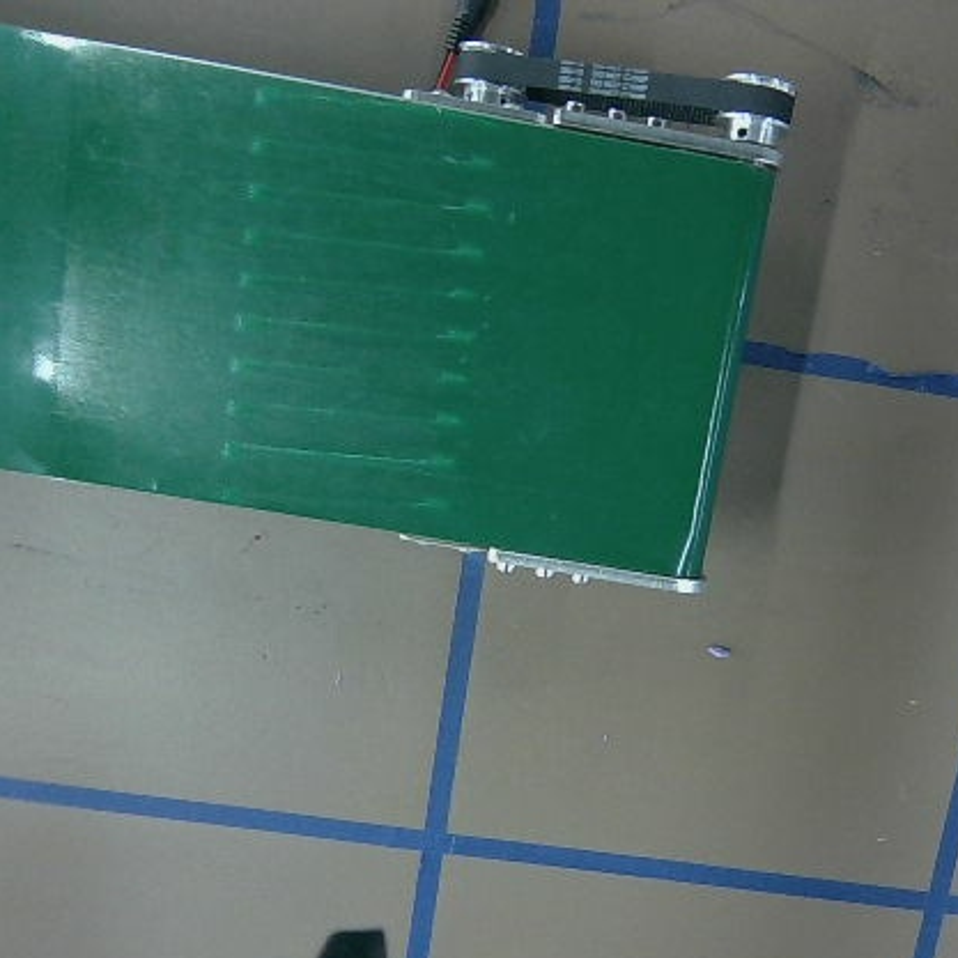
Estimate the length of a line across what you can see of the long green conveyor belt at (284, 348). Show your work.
True size ≈ 14.6 cm
Edges: (258, 506), (330, 87)
Size in pixels = √((330 − 258)² + (506 − 87)²) = 425 px
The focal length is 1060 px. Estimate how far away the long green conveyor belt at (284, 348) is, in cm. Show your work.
Distance = focal length × true size ÷ size in pixels = 1060 × 14.6 ÷ 425 = 36.4 cm
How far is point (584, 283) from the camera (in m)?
0.373
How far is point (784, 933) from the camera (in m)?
0.505
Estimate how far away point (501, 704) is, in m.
0.476
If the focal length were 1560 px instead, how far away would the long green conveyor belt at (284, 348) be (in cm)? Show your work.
Distance = focal length × true size ÷ size in pixels = 1560 × 14.6 ÷ 425 = 53.6 cm
